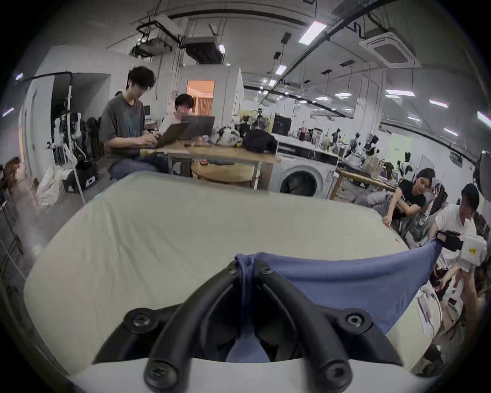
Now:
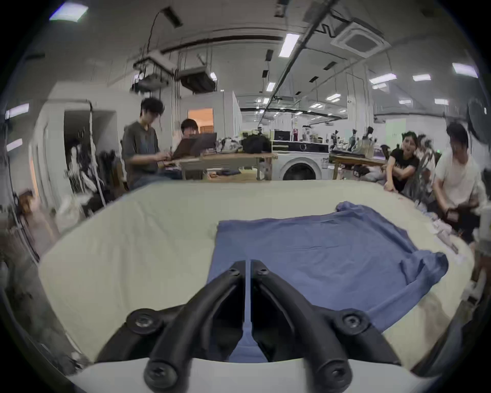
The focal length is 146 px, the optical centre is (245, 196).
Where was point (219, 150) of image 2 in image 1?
[214, 140]
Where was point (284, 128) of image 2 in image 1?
[285, 113]
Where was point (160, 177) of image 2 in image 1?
[143, 164]
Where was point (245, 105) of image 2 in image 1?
[249, 83]
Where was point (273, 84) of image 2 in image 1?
[283, 67]
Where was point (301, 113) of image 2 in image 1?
[305, 102]
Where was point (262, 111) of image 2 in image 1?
[266, 92]
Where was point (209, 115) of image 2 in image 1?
[210, 88]
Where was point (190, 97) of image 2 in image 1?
[193, 67]
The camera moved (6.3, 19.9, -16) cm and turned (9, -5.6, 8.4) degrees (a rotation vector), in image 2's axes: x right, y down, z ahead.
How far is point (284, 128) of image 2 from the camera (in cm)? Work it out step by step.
Match in image 1: (285, 113)
Lens distortion: too large to triangulate
Depth by eye ≈ 740.9 cm
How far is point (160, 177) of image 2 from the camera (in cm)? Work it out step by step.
Match in image 1: (143, 164)
Lens distortion: too large to triangulate
Depth by eye ≈ 116.8 cm
